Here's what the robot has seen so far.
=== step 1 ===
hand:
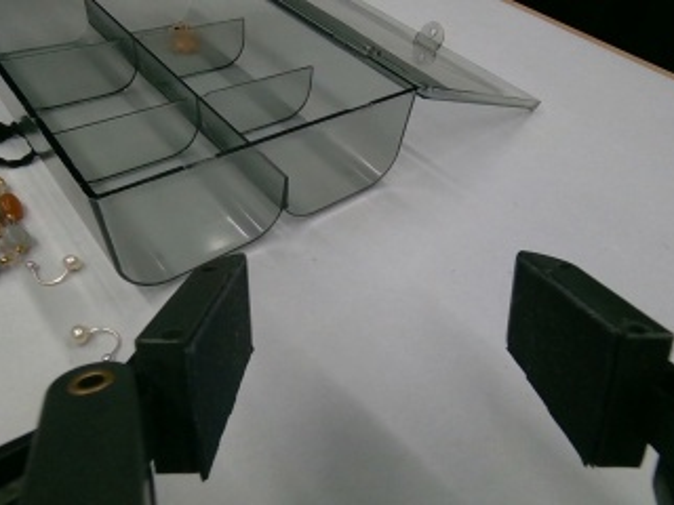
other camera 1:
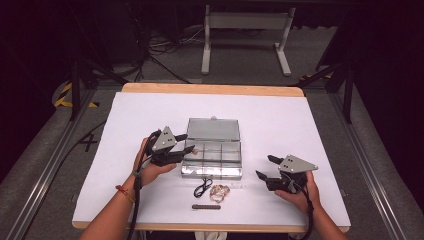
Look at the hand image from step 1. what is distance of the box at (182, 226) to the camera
13.9 cm.
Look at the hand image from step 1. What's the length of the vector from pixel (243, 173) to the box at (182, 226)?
2.4 cm.
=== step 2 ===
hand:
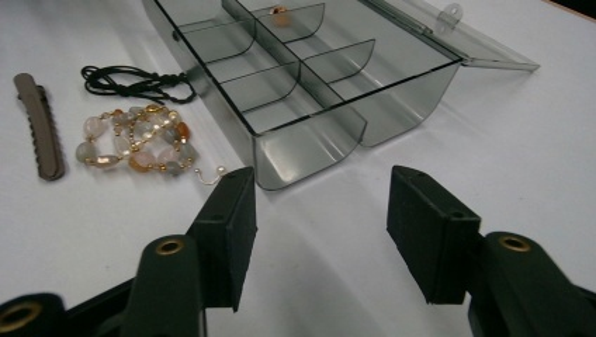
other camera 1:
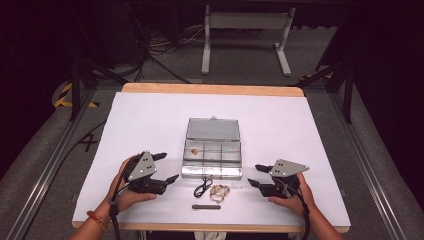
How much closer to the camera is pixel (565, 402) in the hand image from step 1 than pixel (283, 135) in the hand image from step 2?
4.3 cm.
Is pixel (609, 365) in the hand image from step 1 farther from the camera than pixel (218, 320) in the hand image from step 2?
No.
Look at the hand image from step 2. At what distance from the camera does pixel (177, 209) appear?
14.4 cm.
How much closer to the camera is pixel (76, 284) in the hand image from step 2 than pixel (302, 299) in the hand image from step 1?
3.7 cm.
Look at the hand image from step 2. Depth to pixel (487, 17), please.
29.8 cm.
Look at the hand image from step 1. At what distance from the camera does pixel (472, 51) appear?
31.6 cm.
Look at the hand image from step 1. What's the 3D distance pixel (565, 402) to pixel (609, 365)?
1.5 cm.
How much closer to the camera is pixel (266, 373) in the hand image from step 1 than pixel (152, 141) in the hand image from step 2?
3.1 cm.
